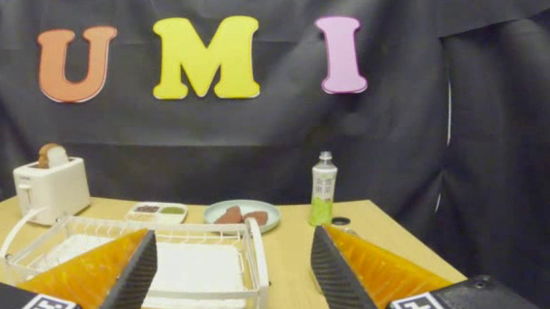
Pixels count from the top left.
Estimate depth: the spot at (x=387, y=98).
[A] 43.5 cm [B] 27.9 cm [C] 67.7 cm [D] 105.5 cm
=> [D]
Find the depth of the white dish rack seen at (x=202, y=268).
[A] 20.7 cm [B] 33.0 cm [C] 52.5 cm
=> [C]
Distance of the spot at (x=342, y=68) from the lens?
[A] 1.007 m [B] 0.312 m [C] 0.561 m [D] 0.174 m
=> [A]
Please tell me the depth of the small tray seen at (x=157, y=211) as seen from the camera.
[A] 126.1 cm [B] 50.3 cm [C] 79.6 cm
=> [C]
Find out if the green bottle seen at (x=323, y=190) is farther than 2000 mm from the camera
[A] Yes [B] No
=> [B]
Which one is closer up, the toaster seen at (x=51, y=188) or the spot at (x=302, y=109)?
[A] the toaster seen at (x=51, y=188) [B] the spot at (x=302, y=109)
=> [A]
